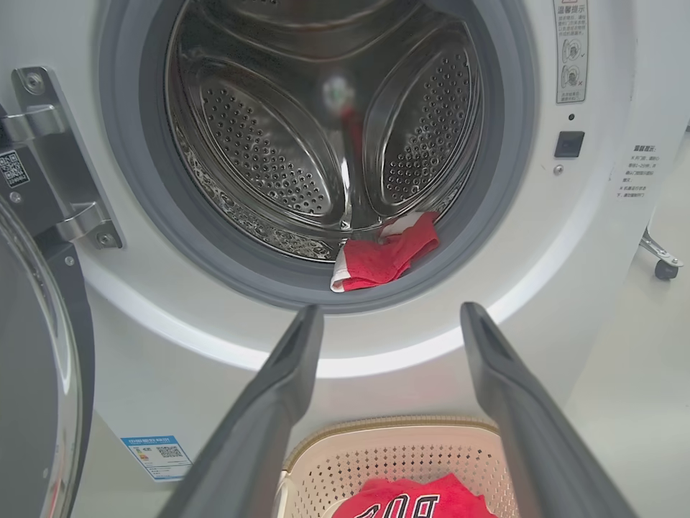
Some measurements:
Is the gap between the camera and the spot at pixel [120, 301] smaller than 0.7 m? yes
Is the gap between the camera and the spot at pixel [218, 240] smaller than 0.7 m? yes
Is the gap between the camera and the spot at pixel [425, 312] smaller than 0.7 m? yes
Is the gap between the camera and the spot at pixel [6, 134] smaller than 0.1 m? no
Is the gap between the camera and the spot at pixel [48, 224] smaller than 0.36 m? yes
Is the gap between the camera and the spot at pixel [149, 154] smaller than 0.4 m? yes
